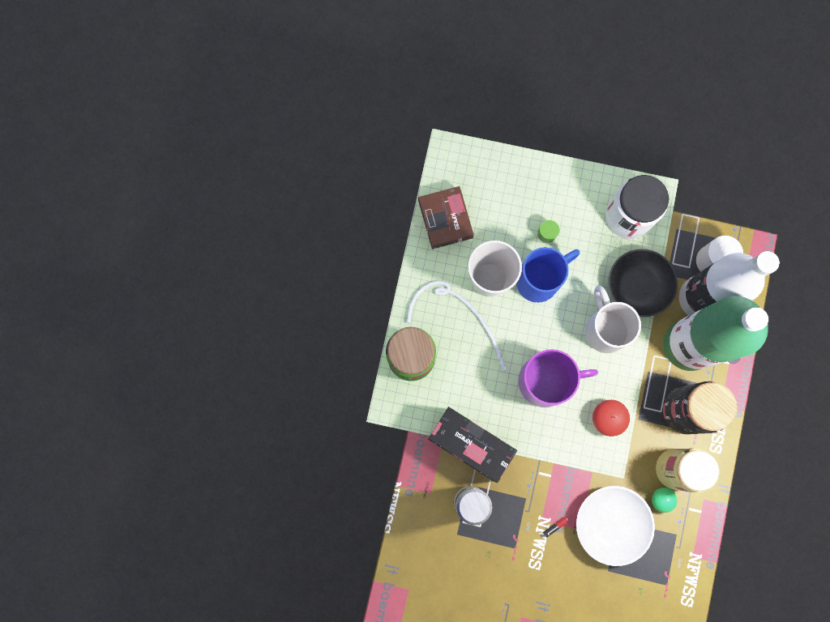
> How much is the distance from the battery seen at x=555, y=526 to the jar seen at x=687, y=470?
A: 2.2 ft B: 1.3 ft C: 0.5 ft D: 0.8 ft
D
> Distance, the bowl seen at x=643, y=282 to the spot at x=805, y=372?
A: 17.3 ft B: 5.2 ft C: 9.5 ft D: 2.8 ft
D
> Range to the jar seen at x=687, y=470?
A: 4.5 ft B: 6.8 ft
A
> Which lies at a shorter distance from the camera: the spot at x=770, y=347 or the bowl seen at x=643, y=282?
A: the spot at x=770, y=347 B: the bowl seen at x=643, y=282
B
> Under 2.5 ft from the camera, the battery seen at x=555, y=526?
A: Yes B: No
B
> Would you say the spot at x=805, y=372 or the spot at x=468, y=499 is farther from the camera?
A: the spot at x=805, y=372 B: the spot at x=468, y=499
A
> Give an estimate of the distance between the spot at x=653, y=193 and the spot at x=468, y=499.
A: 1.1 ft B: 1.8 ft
B
